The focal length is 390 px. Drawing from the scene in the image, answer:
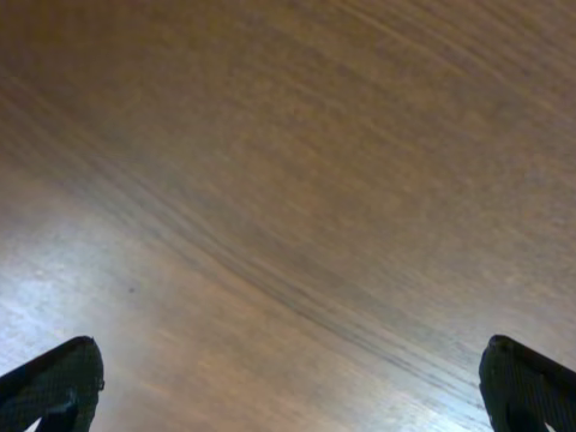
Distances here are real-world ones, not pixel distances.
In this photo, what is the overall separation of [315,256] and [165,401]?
15.3 cm

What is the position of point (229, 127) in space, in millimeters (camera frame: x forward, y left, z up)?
(222, 33, 50)

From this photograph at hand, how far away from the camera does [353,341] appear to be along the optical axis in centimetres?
24.2

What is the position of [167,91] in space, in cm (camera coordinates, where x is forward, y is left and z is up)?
(22.3, 6.9, 7.1)

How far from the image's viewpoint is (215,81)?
21.8cm

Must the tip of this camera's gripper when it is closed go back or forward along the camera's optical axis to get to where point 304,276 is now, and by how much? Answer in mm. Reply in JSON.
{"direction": "forward", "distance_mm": 142}

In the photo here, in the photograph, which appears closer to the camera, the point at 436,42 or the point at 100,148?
the point at 436,42

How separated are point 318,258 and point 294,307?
36 mm

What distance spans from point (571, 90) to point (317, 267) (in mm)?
163

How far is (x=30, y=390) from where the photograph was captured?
0.071 meters

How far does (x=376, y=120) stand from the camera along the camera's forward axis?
21.0 centimetres

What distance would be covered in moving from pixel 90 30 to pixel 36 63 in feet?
0.132

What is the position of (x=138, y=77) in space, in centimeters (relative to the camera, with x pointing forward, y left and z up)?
(22.4, 8.5, 7.9)

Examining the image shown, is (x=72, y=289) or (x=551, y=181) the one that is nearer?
(x=551, y=181)

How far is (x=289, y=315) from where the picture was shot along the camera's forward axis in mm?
244

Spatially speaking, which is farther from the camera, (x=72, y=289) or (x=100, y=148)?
(x=72, y=289)

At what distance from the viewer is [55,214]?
0.252 metres

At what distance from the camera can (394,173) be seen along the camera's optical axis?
21.5 cm

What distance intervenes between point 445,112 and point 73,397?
0.201 metres

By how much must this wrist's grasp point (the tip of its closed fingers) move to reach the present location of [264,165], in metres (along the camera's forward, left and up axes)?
(0.129, 0.014, 0.063)

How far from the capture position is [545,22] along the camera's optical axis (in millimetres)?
189

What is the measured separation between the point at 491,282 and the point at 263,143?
0.153 meters

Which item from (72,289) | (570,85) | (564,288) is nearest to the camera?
(570,85)

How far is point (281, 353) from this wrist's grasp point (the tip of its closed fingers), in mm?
165

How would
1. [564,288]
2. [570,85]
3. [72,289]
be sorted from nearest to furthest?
[570,85]
[564,288]
[72,289]

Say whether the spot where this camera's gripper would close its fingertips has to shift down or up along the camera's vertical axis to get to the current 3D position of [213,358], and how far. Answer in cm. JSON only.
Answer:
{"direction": "down", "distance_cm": 6.1}

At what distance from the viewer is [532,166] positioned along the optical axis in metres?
0.204
